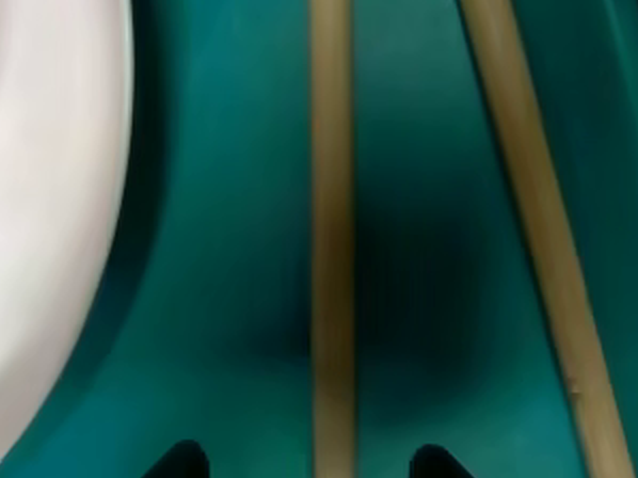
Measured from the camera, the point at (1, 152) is 4.7 in away.
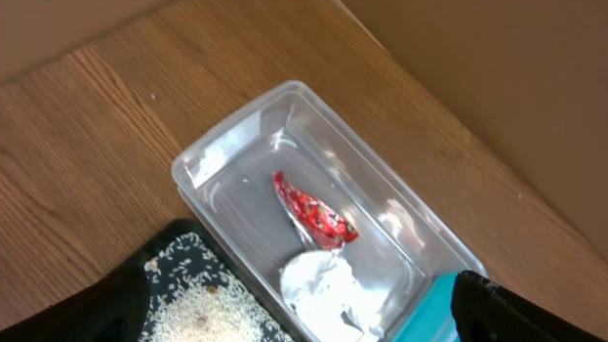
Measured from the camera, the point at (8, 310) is 13.0 in away.
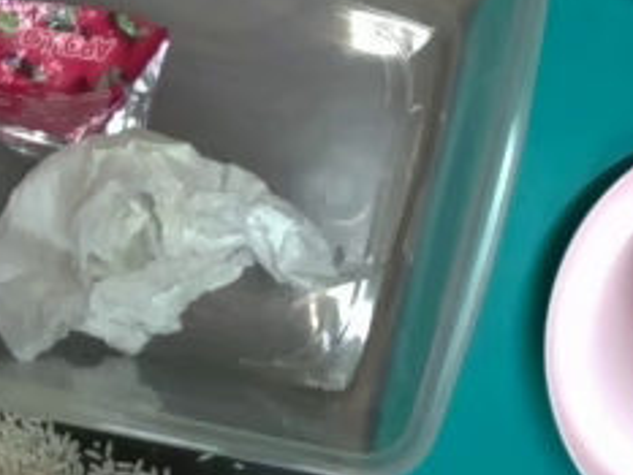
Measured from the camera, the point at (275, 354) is 14.4 in away.
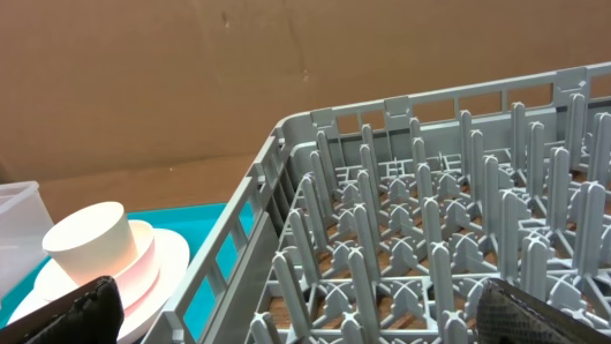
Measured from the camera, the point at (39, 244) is 18.8 in away.
